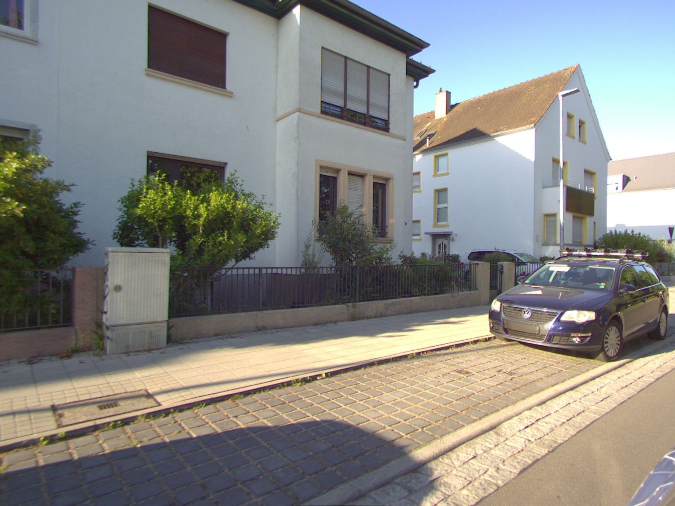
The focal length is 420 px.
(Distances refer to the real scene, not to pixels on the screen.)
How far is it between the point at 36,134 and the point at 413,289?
25.8 feet

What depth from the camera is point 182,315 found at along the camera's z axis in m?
6.47

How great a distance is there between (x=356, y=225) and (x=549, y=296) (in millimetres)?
4374

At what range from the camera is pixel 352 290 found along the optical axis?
29.4 feet

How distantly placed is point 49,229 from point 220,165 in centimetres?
500

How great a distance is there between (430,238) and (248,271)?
1653 centimetres

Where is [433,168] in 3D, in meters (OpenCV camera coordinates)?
(5.69, -4.81, 24.77)

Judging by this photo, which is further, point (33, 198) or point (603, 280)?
point (603, 280)

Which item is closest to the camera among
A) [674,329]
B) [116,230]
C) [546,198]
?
[116,230]

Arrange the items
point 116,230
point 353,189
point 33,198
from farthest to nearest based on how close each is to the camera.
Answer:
1. point 353,189
2. point 116,230
3. point 33,198

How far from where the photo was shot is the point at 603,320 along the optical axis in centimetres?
577

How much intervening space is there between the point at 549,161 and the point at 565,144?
210 centimetres

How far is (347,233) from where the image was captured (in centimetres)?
974

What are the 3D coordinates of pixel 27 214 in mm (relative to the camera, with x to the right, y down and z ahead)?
(-3927, -468, 5336)

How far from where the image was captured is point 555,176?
2181 cm

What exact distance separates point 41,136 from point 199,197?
3.20 meters

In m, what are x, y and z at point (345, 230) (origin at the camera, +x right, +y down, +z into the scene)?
(0.19, -0.48, 9.52)

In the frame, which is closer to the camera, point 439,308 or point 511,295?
point 511,295

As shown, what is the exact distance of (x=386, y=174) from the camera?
12058mm

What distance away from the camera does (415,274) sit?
10.2m

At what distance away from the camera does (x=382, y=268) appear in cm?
991

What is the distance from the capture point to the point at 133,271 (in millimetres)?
5618

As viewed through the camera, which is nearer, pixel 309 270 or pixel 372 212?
pixel 309 270
